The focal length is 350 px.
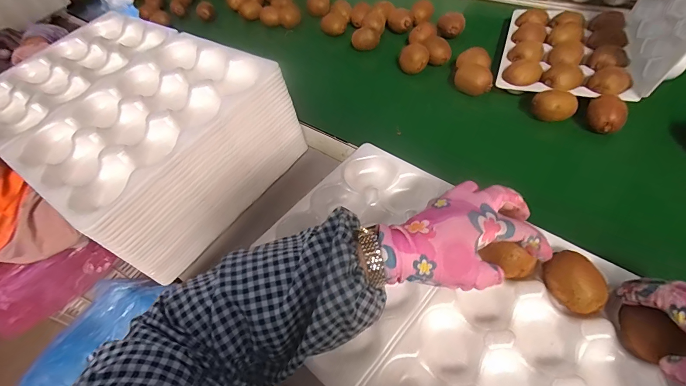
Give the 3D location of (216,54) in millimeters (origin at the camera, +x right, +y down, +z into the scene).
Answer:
(-184, -201, 506)

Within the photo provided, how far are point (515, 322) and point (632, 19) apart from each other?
0.678 m

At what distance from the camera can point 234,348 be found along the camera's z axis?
0.918 feet

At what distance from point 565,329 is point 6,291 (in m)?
1.234

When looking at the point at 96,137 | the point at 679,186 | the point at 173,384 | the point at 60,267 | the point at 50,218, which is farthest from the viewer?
the point at 60,267

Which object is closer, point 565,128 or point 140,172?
point 140,172

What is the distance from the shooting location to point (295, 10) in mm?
974

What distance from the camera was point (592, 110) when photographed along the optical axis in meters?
0.548

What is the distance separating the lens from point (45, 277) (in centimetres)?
95.6

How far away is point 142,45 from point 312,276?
0.520 metres

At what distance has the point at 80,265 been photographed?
102.7 cm

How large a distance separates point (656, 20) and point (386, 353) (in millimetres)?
733

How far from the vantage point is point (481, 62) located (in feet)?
2.171

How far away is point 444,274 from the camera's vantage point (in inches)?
11.31

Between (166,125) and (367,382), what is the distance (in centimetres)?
36.6

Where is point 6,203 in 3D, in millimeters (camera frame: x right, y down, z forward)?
(-796, 25, 824)

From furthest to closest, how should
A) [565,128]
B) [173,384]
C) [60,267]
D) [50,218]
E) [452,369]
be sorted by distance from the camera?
[60,267], [50,218], [565,128], [452,369], [173,384]

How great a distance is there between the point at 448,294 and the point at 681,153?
1.514ft

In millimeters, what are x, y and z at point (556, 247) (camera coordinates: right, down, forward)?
(243, 62, 397)

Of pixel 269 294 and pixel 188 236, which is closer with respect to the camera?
pixel 269 294

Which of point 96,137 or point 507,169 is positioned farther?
point 507,169

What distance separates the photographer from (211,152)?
42.4 cm

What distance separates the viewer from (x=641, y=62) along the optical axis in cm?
60.1
